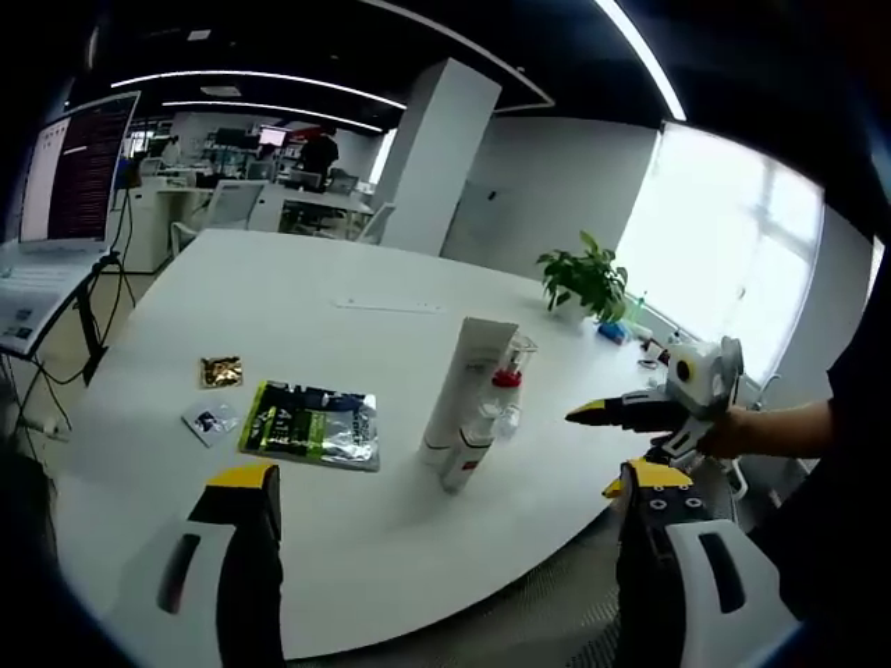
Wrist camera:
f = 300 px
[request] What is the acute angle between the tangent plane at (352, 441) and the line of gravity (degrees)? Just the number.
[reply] 89
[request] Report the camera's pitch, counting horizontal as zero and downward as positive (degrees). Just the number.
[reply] 25
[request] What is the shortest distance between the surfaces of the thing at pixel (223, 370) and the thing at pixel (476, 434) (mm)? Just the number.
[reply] 279
